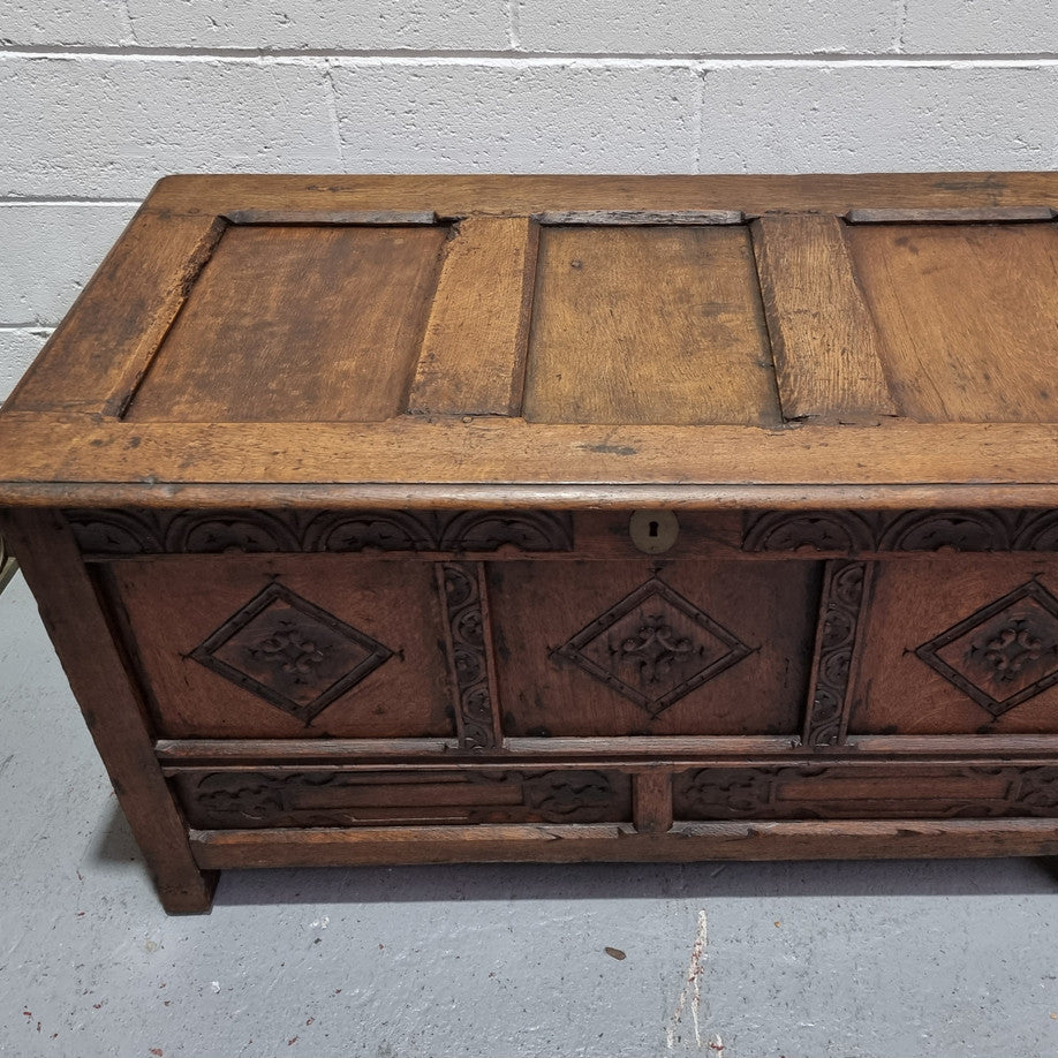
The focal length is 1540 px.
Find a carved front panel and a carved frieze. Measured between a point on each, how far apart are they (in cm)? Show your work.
Carved front panel: pixel (403, 795), depth ≈ 143.5 cm
Carved frieze: pixel (315, 531), depth ≈ 123.2 cm
Offset across the image ≈ 25.0 cm
Depth offset = 143.5 - 123.2 = 20.3 cm
Distance = √(offset across the image² + depth offset²) = √(25.0² + 20.3²) = 32.2 cm
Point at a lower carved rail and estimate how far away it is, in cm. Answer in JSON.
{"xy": [648, 846], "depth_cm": 147.1}
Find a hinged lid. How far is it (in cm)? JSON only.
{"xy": [648, 350], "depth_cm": 134.2}
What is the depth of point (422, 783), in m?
1.425
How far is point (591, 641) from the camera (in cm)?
133.2
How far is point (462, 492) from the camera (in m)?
1.183
